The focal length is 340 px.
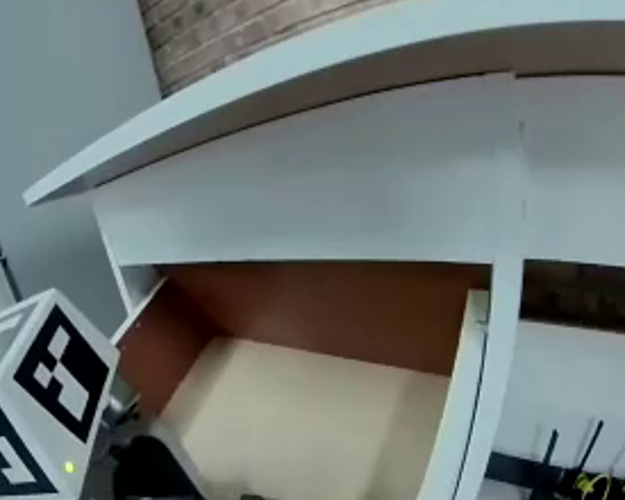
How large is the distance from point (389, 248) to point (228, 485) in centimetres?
23.0

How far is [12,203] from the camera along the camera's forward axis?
0.47 m

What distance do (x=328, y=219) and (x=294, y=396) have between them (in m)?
0.18

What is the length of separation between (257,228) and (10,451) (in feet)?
0.59

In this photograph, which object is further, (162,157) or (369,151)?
(162,157)

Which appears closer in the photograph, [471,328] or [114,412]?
[114,412]

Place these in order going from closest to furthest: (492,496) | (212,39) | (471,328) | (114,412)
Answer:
(114,412)
(471,328)
(492,496)
(212,39)

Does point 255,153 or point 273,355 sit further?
point 273,355

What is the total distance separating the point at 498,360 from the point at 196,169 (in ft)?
0.67

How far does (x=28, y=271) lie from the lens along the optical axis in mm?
492

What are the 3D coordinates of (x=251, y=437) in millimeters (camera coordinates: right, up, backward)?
(-49, -166, -272)

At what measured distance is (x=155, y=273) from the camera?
1.119ft

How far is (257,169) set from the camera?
198mm

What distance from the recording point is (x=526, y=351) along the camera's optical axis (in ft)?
2.00

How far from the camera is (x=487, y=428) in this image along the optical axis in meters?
0.18

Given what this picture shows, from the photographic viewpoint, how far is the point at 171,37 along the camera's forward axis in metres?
0.83

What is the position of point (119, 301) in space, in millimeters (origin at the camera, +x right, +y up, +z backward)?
(-423, -101, -674)

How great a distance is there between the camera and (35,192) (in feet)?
0.74

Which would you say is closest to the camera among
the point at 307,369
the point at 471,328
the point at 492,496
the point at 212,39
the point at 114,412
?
the point at 114,412

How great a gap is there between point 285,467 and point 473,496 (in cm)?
14.3

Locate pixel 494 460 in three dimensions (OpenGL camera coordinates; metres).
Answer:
(0.430, -0.433, -0.666)

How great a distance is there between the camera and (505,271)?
0.16 metres

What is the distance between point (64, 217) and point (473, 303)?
68.7 centimetres
